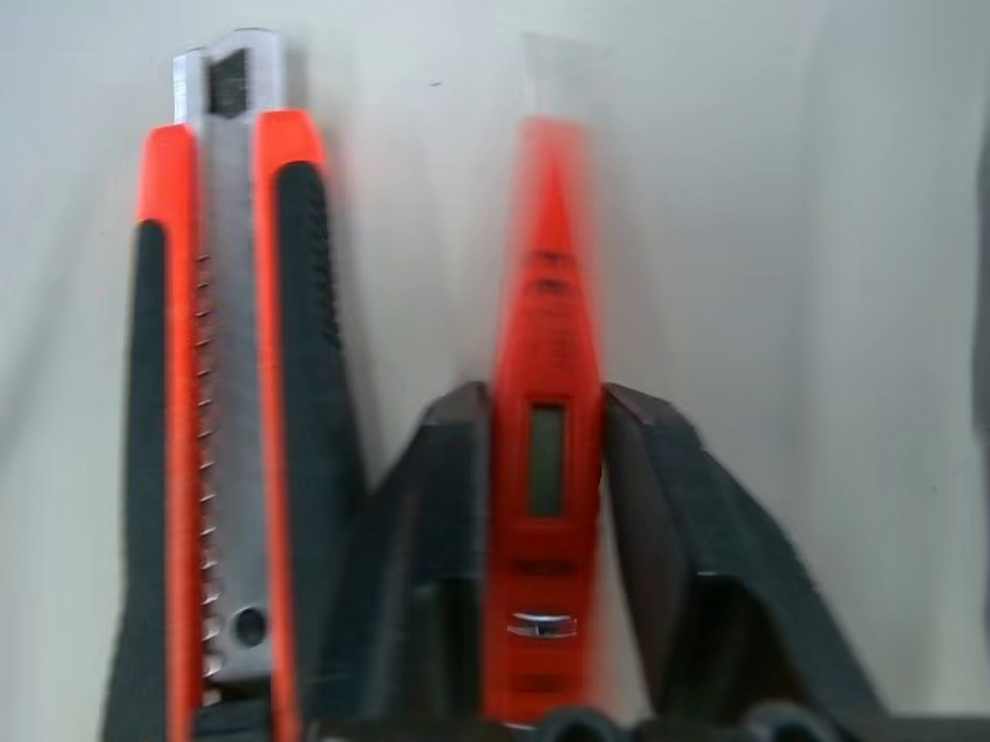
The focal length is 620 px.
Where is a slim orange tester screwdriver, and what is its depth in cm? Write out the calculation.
Pixel: (542, 339)
Edge pixels: (492, 417), (602, 421)
Size in pixels = √((602 - 492)² + (421 - 417)²) = 110 px
True size ≈ 1.6 cm
Depth = focal length · true size / size in pixels = 620 · 1.6 / 110 = 9.0 cm
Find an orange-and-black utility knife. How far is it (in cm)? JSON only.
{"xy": [232, 387], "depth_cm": 9.4}
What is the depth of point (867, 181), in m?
0.103
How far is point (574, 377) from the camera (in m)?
0.089
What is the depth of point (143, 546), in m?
0.086
